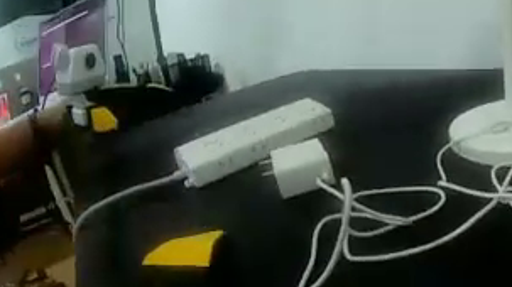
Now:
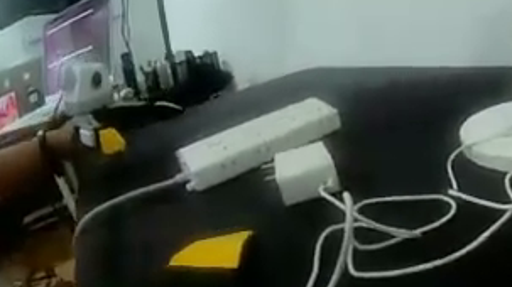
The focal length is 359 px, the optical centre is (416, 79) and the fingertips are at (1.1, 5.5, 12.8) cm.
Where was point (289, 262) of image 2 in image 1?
[286, 250]
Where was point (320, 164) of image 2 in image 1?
[316, 159]
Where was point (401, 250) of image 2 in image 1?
[394, 236]
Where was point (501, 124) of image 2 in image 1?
[488, 121]
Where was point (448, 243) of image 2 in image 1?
[438, 229]
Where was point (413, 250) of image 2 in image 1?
[405, 236]
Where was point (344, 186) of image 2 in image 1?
[342, 178]
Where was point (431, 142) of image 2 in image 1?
[422, 140]
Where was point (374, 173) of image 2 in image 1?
[364, 167]
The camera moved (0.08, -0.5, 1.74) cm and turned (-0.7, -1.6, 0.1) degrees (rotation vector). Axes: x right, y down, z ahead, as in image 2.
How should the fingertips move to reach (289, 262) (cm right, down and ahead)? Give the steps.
In image 1: (286, 250)
Lens distortion: too large to triangulate
Depth ≈ 20.1 cm
Right of the camera ≈ -8.2 cm
Down from the camera ≈ 12.0 cm
From the fingertips = (right, down, depth) - fingertips = (-8.2, 12.0, 20.1) - (1.1, 5.5, 12.8) = (-9.3, 6.5, 7.3) cm
If I closed now, would that point be between the fingertips? no
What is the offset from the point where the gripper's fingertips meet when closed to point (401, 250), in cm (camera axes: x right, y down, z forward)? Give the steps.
In image 1: (394, 236)
Lens distortion: too large to triangulate
Depth ≈ 20.4 cm
Right of the camera ≈ -0.9 cm
Down from the camera ≈ 10.7 cm
From the fingertips = (right, down, depth) - fingertips = (-0.9, 10.7, 20.4) - (1.1, 5.5, 12.8) = (-2.0, 5.2, 7.6) cm
If I closed now, would that point be between the fingertips? no
